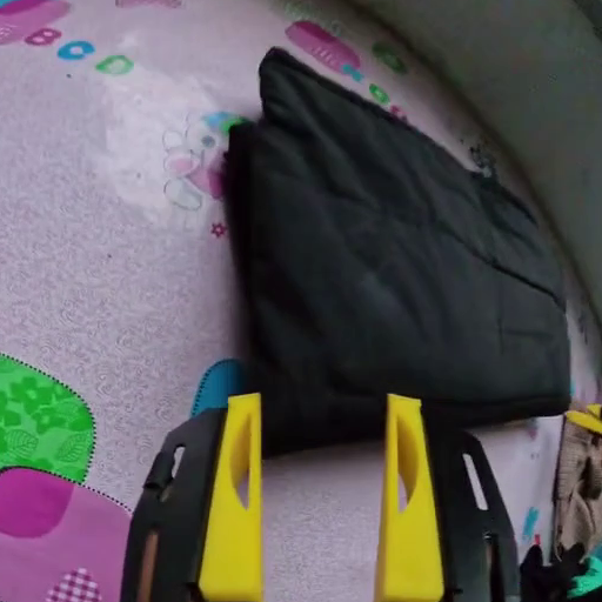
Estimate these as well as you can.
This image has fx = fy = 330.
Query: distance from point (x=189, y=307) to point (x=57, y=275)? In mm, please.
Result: 88
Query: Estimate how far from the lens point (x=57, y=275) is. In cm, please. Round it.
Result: 18
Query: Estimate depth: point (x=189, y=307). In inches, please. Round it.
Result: 8
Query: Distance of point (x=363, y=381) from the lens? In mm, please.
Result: 199
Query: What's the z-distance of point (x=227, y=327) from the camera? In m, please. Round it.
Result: 0.22
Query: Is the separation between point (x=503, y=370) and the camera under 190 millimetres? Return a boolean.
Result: False
